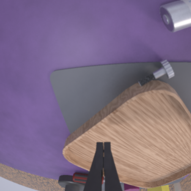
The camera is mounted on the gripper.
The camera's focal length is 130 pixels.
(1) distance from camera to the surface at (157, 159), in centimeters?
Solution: ~22.3 centimeters.
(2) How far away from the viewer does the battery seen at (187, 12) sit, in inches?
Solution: ~2.8 inches.
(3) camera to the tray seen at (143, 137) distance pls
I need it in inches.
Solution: ~7.3 inches.
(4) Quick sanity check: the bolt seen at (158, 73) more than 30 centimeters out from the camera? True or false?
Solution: False.
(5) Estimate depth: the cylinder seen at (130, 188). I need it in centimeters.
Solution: ~27.7 centimeters.
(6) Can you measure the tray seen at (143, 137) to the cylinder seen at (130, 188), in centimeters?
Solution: ~20.4 centimeters.
